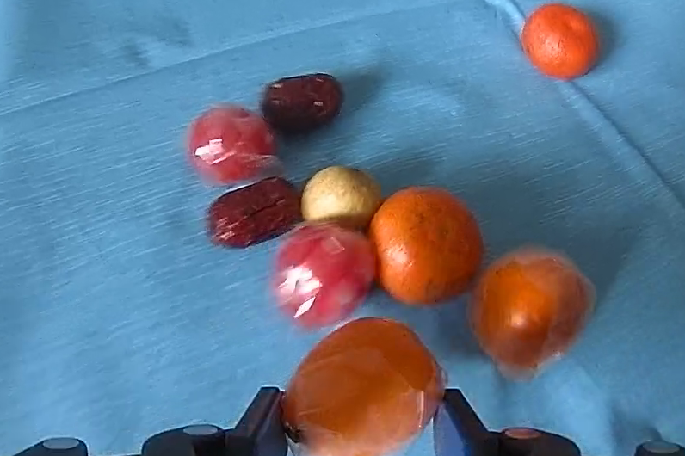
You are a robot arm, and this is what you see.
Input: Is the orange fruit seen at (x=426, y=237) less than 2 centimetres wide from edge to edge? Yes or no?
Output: No
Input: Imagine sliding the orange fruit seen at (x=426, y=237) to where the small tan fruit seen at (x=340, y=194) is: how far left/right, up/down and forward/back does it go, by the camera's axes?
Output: Left 2.6 centimetres / up 1.4 centimetres / forward 1.3 centimetres
